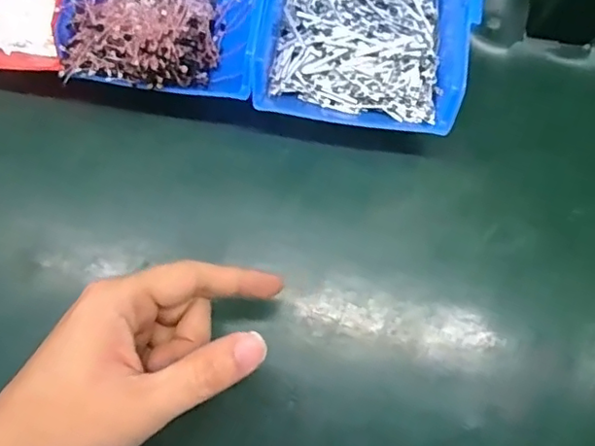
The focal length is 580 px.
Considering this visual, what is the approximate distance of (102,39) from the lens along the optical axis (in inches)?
13.19

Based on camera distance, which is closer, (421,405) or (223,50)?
(421,405)

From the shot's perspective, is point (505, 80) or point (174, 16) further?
point (505, 80)

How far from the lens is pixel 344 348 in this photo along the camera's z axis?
1.170 ft

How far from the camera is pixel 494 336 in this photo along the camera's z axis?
36.6cm

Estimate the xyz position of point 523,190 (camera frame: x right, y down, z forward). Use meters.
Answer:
(0.146, -0.022, 0.390)

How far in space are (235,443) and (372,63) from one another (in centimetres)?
25.2

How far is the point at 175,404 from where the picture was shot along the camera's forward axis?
0.250m

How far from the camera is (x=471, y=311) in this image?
0.369m

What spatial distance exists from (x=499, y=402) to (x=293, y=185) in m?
0.179

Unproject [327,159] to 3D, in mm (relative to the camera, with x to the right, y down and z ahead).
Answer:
(19, -42, 380)

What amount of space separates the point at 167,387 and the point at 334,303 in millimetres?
141

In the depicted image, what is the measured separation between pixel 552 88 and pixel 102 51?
299 millimetres

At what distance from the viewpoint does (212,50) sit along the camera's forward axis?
39.0 cm

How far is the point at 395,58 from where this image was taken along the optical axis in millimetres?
383

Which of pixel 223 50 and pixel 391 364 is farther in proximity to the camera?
pixel 223 50

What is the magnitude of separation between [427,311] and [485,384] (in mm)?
53

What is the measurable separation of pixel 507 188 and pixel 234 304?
0.193m

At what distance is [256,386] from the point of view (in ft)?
1.162

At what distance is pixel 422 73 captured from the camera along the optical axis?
14.85 inches

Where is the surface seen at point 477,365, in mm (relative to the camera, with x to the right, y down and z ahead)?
(107, 85, 363)
